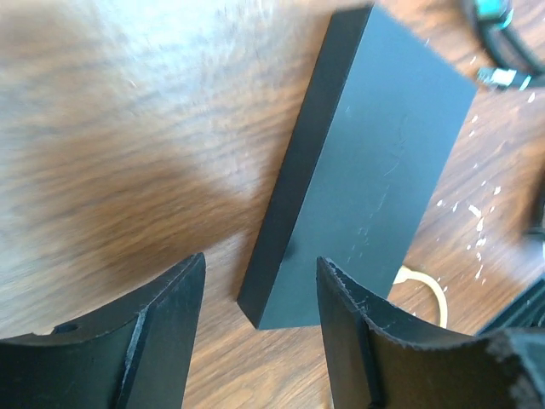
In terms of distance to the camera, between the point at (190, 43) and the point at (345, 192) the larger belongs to the point at (345, 192).
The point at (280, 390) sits 239 mm from the camera.
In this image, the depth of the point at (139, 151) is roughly 132 mm.
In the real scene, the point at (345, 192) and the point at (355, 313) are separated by 90 mm, point to point.
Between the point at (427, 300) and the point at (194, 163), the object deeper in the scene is the point at (427, 300).
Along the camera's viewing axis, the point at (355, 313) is 84 mm out.
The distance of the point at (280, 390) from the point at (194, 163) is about 183 mm.
